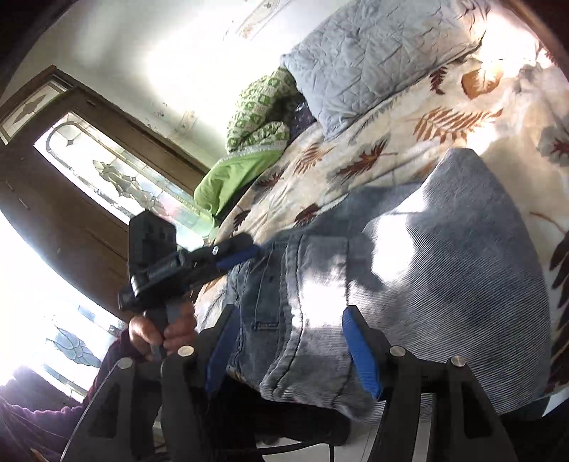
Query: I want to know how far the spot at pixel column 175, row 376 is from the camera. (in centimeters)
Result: Roughly 5.9 centimeters.
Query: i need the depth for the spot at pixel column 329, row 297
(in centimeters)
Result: Roughly 18.2 centimeters.
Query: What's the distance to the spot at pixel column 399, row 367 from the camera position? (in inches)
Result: Roughly 2.5 inches.
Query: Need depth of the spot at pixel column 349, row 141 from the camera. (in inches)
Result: Roughly 15.7 inches.
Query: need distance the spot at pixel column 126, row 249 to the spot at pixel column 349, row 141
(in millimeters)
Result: Roughly 1036 millimeters.
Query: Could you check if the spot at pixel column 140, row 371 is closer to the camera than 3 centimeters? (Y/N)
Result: N.
